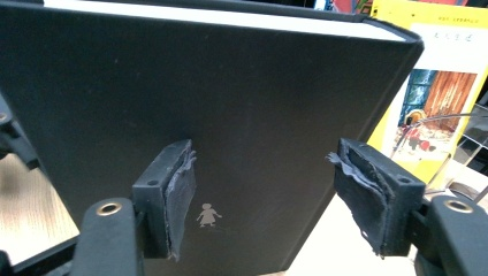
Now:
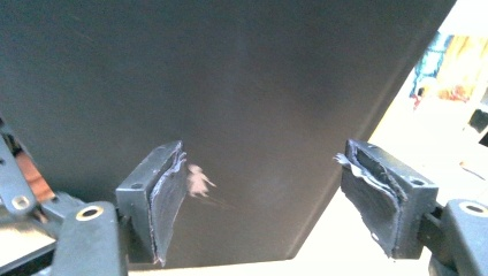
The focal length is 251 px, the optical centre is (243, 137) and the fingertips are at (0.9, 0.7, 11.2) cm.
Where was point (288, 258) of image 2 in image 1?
[282, 269]
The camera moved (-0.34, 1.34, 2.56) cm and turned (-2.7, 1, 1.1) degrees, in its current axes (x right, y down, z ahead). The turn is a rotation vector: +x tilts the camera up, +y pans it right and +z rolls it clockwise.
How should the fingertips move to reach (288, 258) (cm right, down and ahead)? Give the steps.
Same point in image 1: (282, 269)
Lens distortion: small
Without the rotation = (282, 269) rotated by (2.7, -1, -1.1) degrees = (279, 253)
Parallax in x = 279 - 288 = -9 px, too small to triangulate
Estimated depth ≈ 20.1 cm
Right of the camera = (x - centre x) × depth / focal length = (288 - 243) × 20.1 / 251 = 3.6 cm
Down from the camera = (y - centre y) × depth / focal length = (258 - 137) × 20.1 / 251 = 9.7 cm
From the fingertips = (right, down, depth) - fingertips = (3.6, 9.7, 20.1) - (0.9, 0.7, 11.2) = (2.7, 9.0, 8.9) cm
Would the fingertips close on that exact spot? no
